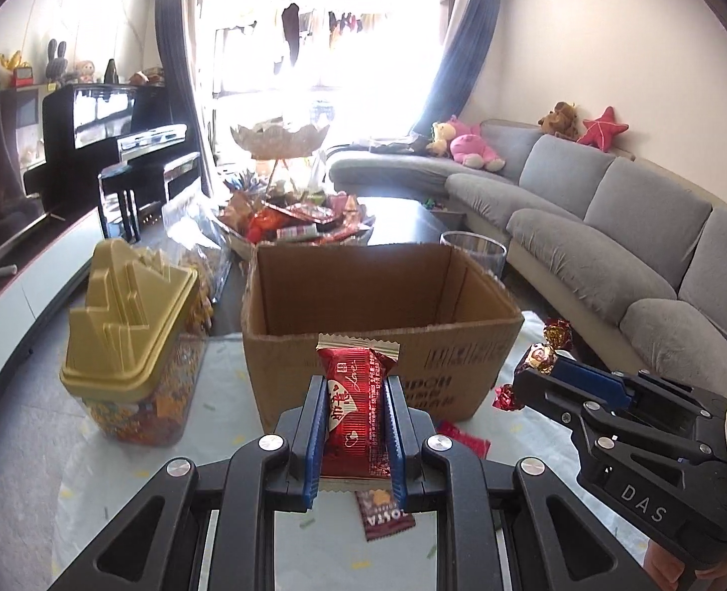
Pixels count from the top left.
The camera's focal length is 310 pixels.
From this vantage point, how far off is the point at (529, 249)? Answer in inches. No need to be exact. Approximately 45 inches.
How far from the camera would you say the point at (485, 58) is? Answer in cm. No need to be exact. Approximately 211 centimeters.
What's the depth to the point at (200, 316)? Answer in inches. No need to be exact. Approximately 15 inches.
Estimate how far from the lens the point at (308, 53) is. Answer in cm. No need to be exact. Approximately 241 centimeters.
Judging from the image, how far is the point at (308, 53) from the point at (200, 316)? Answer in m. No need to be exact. Approximately 3.25 meters.
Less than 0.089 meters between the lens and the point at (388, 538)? No.
